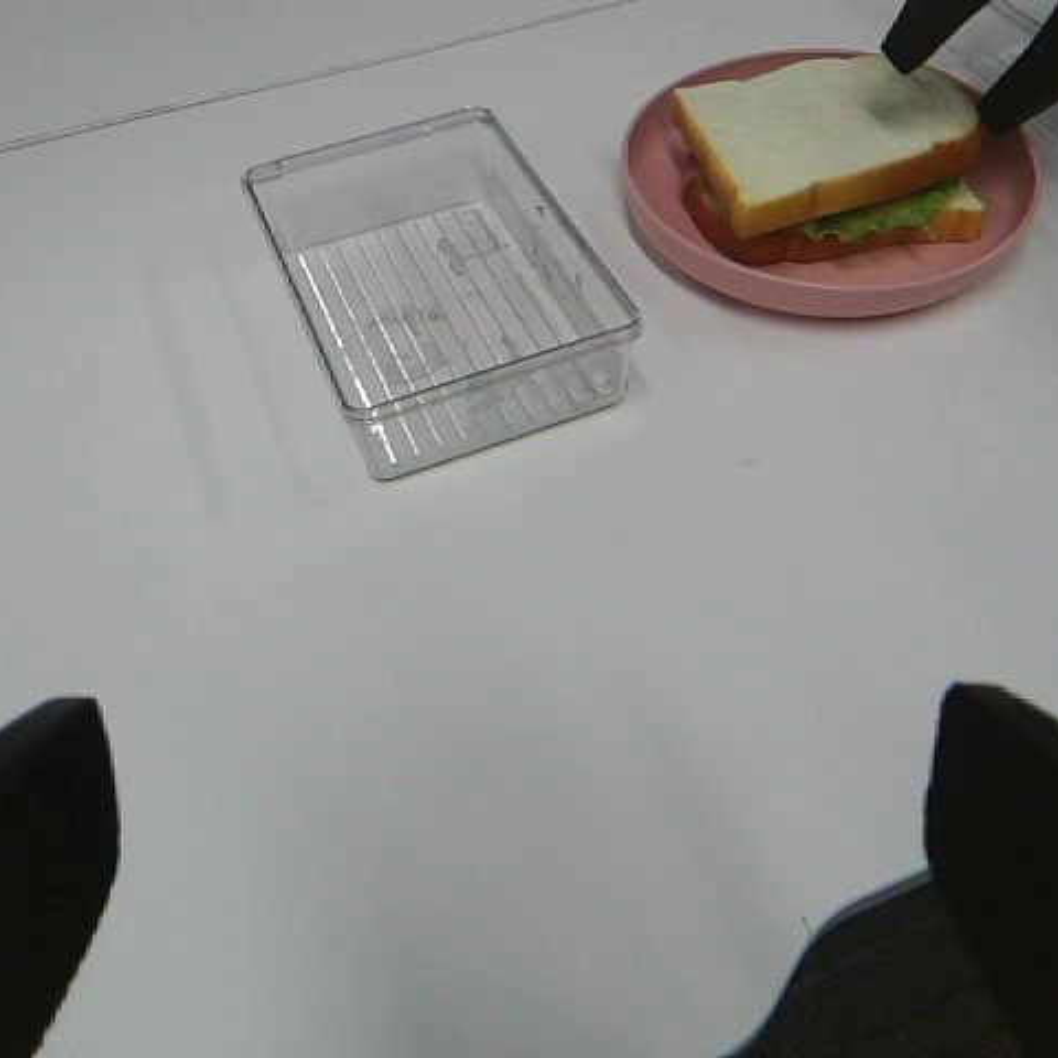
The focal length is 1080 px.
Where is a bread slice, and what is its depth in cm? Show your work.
Position in the image: (814, 137)
Endpoints: (698, 167), (969, 95)
Apparent span = sqrt((969 - 698)^2 + (167 - 95)^2) = 280 px
Real span: about 14.0 cm
Depth = focal length * real span / apparent span = 1080 * 14.0 / 280 = 54.0 cm
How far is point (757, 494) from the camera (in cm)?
45.6
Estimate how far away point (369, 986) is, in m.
0.336
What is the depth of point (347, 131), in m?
0.650
